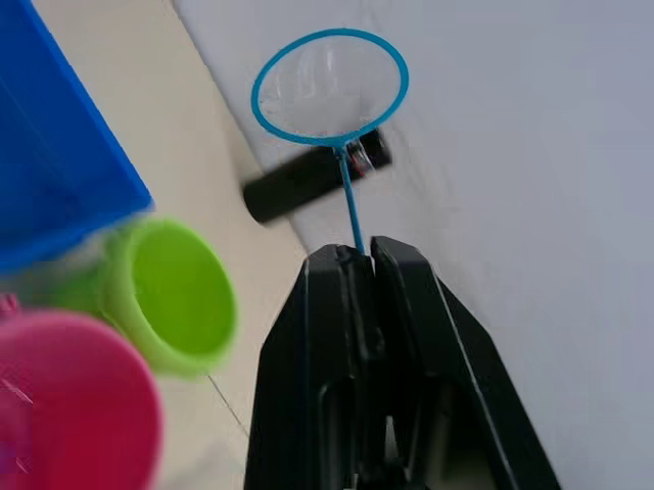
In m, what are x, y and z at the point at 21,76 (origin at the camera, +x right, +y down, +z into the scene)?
(-0.231, -0.125, 0.301)

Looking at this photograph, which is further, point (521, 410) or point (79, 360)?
point (79, 360)

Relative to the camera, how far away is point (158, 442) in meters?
0.23

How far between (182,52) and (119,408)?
0.54m

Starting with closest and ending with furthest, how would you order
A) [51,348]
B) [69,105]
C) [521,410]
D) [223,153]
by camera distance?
[521,410] < [51,348] < [69,105] < [223,153]

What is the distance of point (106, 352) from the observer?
0.719 ft

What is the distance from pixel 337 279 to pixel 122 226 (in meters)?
0.25

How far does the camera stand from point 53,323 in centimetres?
18.9

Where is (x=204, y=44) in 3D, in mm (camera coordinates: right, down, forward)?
(-201, -323, 654)

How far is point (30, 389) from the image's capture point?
221mm

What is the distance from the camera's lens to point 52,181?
305 mm

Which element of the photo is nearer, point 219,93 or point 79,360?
point 79,360

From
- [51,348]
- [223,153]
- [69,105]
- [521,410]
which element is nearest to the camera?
[521,410]

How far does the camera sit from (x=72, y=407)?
0.759 ft

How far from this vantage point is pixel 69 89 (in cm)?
29.9

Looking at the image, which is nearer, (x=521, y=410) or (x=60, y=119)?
(x=521, y=410)

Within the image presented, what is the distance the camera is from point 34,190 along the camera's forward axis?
0.29 m

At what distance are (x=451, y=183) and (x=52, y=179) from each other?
21.08 inches

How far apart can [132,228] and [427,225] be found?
51.0cm

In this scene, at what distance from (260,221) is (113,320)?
1.168 ft

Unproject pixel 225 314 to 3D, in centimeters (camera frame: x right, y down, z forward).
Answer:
(-8.3, 6.0, 32.7)

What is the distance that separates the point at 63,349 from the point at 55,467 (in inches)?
3.20

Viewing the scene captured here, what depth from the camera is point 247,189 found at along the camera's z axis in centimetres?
58.8
